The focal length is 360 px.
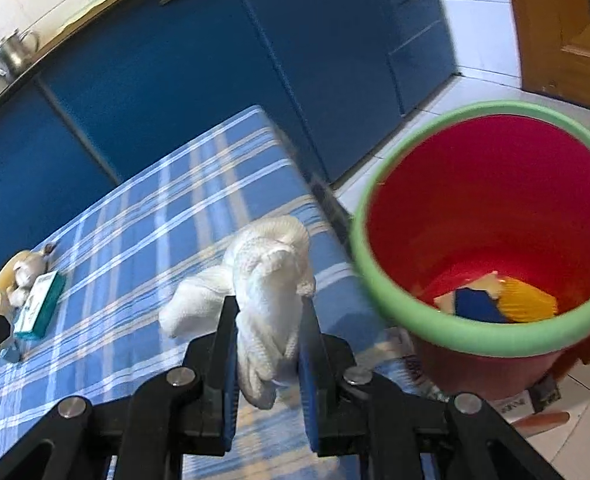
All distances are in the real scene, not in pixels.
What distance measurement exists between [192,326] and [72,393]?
22.7 cm

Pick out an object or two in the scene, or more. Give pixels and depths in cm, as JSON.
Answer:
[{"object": "bin", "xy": [494, 226], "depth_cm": 38.9}, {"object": "tissue", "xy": [268, 296], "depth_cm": 10.0}]

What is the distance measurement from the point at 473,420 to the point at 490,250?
1.360 ft

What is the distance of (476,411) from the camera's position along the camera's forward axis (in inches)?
2.61

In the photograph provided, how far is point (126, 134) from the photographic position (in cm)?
67.4

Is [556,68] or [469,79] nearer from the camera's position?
[556,68]

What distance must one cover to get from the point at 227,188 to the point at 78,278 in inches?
8.53

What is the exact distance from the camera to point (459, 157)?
0.343 metres

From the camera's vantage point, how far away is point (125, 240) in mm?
378

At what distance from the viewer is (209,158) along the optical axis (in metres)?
0.423

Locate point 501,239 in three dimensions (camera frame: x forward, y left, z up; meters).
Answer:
(0.399, -0.260, -0.004)

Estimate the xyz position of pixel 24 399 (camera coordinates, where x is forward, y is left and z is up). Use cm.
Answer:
(27.2, 27.9, -17.6)

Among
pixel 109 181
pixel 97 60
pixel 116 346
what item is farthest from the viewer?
pixel 109 181

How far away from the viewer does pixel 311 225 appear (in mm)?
279

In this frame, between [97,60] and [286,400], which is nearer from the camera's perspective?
[286,400]

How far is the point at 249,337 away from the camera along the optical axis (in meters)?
0.098

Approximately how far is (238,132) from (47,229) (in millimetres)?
527

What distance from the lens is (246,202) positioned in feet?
1.082
